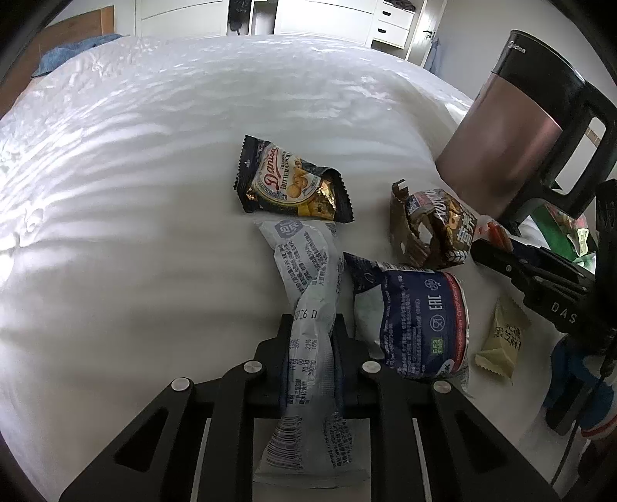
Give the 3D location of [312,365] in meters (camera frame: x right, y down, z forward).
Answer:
(0.001, 0.041, 0.087)

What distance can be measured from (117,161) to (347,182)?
215mm

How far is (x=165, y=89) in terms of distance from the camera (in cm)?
24.8

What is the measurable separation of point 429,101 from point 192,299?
55.5 centimetres

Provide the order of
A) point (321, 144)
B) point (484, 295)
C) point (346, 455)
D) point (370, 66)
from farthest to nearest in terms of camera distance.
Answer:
point (370, 66) → point (321, 144) → point (484, 295) → point (346, 455)

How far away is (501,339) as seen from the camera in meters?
0.108

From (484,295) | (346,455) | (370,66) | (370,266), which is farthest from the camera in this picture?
(370,66)

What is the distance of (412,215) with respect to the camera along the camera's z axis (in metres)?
0.126

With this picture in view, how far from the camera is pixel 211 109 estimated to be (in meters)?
0.216

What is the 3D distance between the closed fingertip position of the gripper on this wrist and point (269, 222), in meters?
0.064

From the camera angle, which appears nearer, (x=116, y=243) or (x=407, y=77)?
(x=116, y=243)

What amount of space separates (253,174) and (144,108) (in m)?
0.250

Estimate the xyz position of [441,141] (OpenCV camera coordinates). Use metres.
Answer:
(0.206, -0.187, 0.294)

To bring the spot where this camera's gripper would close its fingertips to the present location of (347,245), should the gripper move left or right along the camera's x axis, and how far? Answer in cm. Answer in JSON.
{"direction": "right", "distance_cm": 2.4}

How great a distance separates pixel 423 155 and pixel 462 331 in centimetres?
23.8

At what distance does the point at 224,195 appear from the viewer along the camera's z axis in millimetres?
152

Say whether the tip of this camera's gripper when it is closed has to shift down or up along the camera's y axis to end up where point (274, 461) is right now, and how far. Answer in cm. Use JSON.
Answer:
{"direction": "down", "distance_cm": 4.6}

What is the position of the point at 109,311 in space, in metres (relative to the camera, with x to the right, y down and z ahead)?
(-0.111, 0.028, 0.095)

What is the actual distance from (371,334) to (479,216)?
0.631 feet

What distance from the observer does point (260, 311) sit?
0.374 feet

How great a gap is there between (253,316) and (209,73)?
1.426 feet

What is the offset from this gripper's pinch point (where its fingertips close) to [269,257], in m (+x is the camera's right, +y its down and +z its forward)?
(-0.022, -0.037, 0.001)

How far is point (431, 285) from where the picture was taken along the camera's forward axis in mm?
100

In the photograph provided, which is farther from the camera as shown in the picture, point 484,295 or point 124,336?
point 484,295

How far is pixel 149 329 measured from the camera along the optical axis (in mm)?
96

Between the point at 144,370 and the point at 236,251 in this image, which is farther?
the point at 236,251

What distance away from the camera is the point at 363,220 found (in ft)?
0.518
